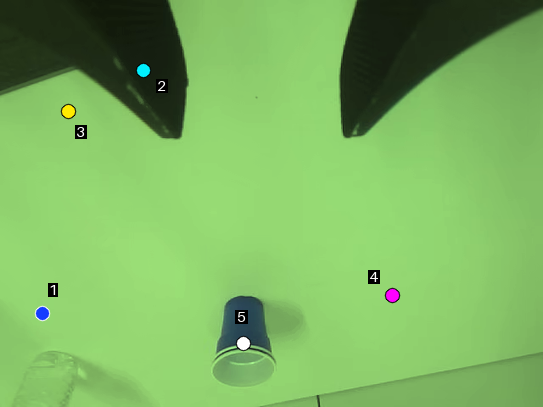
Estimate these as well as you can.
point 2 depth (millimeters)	90
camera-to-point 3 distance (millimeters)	359
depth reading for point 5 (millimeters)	455
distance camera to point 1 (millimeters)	520
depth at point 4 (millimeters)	532
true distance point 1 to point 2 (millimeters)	522
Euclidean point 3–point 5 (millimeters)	286
